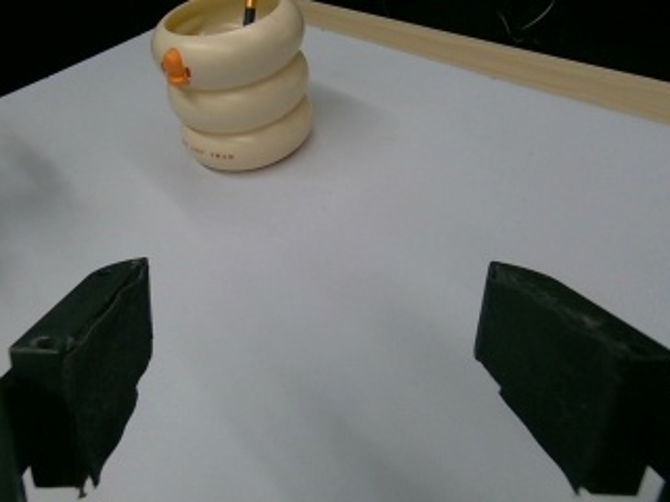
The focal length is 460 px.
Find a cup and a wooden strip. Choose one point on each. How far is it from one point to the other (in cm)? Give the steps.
Cup: pixel (231, 63), depth ≈ 27.6 cm
Wooden strip: pixel (662, 101), depth ≈ 33.2 cm
Offset in the image plane ≈ 31.2 cm
Depth offset = 33.2 - 27.6 = 5.6 cm
Distance = √(offset in the image plane² + depth offset²) = √(31.2² + 5.6²) = 31.7 cm
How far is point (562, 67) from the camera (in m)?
0.407
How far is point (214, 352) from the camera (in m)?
0.237
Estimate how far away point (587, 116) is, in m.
0.322
